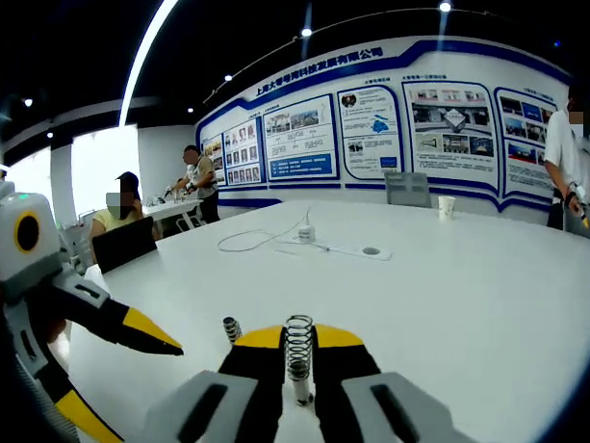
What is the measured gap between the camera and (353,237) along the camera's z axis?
0.524 metres

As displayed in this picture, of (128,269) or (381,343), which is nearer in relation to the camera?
(381,343)

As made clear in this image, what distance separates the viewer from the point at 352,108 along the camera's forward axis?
194.9cm

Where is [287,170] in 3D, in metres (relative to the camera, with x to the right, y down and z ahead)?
(-0.110, -0.712, 2.792)

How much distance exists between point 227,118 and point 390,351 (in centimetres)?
404.8

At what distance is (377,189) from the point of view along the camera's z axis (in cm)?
205.1

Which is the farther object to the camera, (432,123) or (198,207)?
(198,207)

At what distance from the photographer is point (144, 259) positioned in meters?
0.480

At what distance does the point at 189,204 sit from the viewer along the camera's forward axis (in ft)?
6.671

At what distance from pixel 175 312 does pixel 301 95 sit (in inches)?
107.72

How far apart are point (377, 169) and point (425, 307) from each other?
2.022 m

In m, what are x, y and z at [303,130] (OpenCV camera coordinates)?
(0.107, -1.181, 2.441)

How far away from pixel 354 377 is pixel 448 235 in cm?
57.9

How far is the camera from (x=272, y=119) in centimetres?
270.4

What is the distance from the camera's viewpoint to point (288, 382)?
0.478 feet

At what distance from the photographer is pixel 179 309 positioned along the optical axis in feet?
0.861

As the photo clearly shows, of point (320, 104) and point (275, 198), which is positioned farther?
point (275, 198)

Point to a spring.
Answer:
(298, 347)
